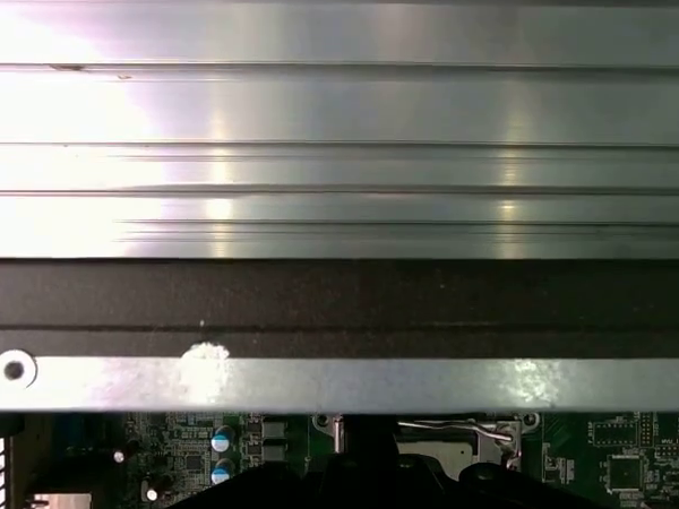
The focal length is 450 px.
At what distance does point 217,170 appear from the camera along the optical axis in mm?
213

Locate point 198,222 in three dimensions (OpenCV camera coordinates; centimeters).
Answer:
(-6.7, -1.5, 21.5)

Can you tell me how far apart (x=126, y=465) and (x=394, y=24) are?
237mm

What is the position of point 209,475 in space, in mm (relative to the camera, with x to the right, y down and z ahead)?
(-58, 100, 200)

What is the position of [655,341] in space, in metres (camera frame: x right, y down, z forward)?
(0.039, 0.011, 0.054)

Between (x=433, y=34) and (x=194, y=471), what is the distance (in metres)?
0.229

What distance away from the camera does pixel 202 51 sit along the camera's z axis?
0.209m

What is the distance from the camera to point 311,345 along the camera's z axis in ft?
0.173

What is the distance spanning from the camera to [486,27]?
0.209m

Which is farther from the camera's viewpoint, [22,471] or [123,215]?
[123,215]

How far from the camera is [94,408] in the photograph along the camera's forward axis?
5.3cm

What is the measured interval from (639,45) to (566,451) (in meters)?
0.192

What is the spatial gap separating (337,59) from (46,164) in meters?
0.147

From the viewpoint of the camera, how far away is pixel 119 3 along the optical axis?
0.208 meters

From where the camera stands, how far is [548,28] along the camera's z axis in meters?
0.209

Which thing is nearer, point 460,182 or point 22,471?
point 22,471

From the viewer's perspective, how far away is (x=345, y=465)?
4.32 inches

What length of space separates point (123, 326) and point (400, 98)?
0.614 feet

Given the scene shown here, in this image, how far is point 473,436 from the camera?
19.4 cm

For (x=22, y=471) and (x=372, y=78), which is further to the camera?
(x=372, y=78)

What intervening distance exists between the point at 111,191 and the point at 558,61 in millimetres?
221
